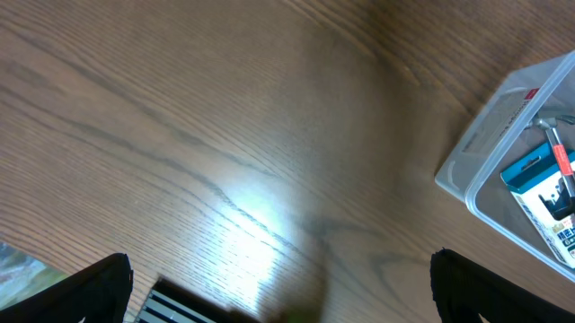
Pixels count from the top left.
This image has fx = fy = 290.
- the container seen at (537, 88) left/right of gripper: right
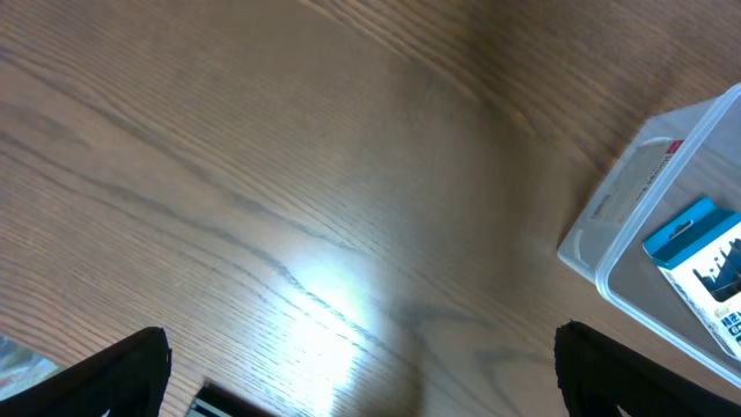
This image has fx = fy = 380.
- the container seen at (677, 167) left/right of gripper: right
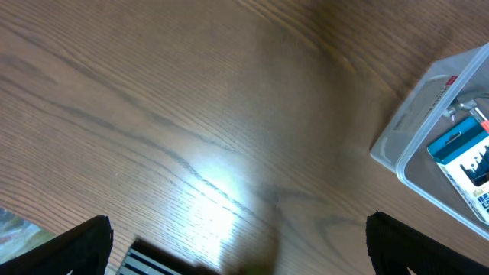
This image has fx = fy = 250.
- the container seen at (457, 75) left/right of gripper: right
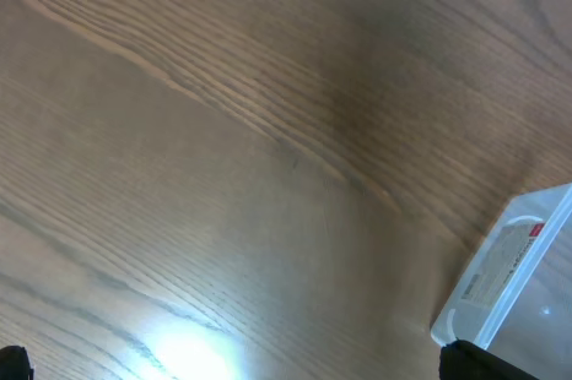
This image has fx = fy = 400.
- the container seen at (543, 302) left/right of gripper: right
